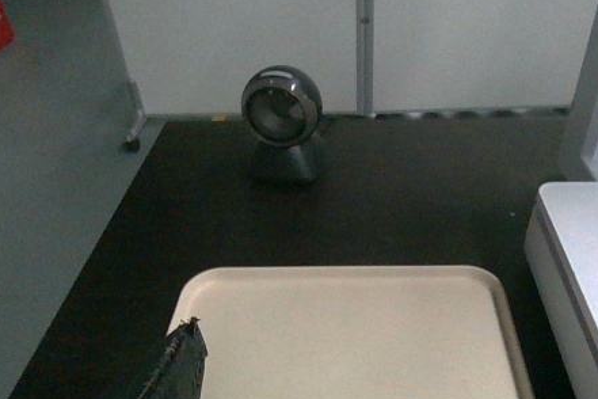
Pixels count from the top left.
Along its own axes, the gripper should go toward the tray at (358, 380) by 23 mm to the left and 269 mm down.
From where the picture was taken, the tray at (358, 380) is about 447 mm away.
